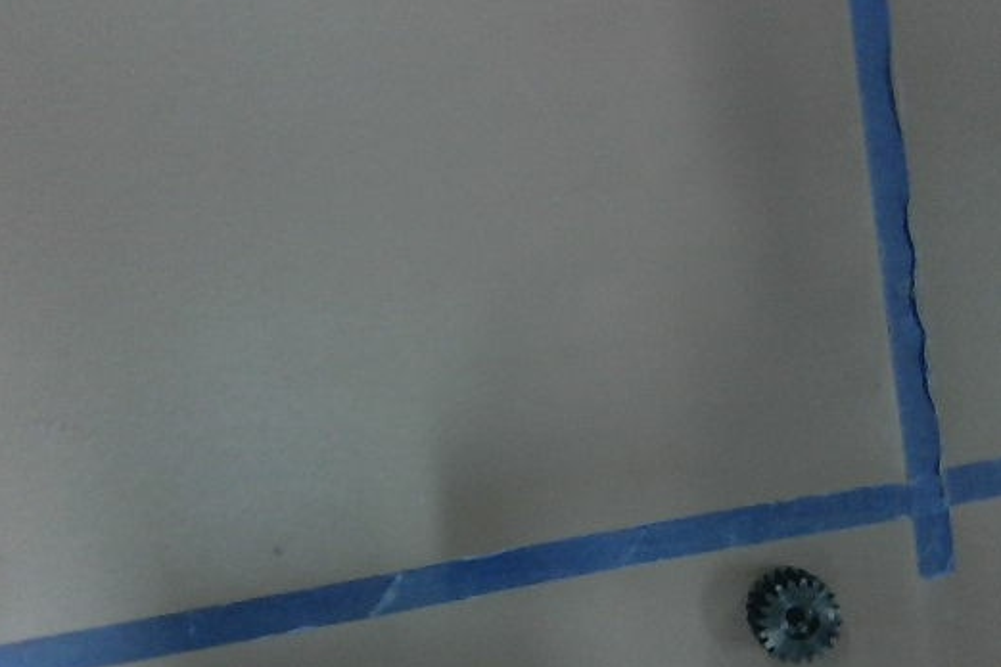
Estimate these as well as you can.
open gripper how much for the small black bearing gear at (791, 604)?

approximately 2.2 centimetres

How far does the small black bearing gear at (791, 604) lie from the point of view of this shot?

approximately 22.1 centimetres

